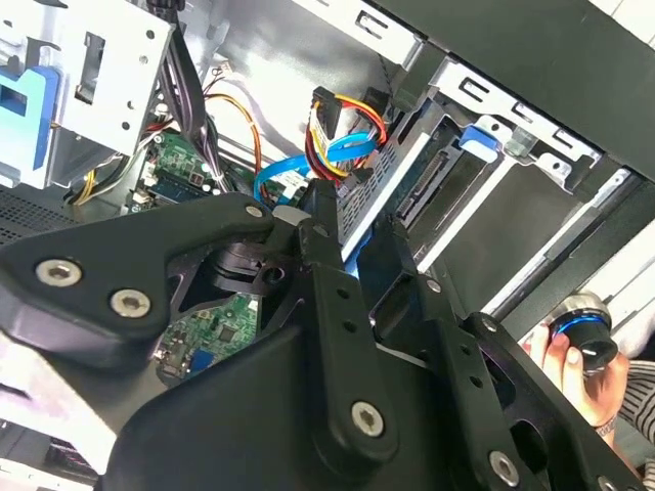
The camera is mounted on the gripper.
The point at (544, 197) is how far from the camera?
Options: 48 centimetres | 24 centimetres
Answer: 24 centimetres
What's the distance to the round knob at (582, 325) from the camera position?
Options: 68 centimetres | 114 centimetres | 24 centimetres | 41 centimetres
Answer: 41 centimetres
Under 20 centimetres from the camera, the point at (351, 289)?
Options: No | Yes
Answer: Yes
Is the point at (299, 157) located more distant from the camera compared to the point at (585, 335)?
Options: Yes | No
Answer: No
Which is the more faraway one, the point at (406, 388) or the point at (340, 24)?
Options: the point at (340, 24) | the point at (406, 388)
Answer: the point at (340, 24)
